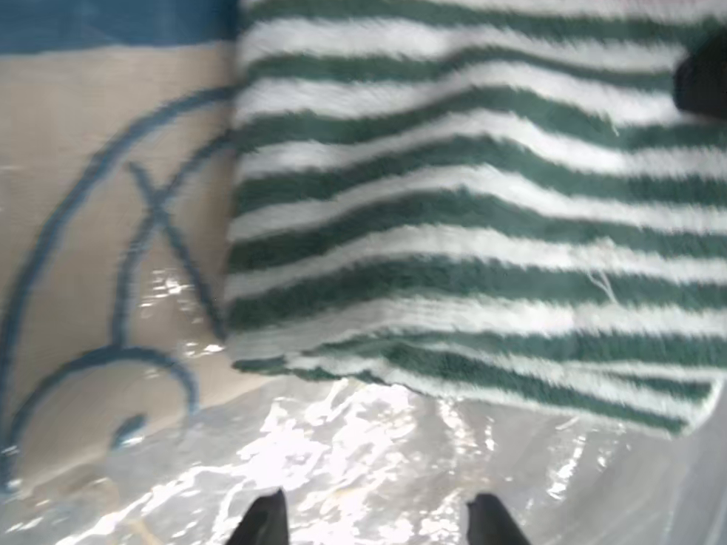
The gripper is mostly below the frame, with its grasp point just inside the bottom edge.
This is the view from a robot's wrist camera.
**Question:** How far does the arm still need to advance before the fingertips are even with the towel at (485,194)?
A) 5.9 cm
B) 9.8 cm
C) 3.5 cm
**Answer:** A

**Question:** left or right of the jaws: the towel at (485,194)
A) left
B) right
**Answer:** B

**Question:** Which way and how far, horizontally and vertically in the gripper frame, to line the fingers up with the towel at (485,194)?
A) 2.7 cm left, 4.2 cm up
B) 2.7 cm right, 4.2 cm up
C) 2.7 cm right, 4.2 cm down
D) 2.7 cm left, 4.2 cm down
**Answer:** B

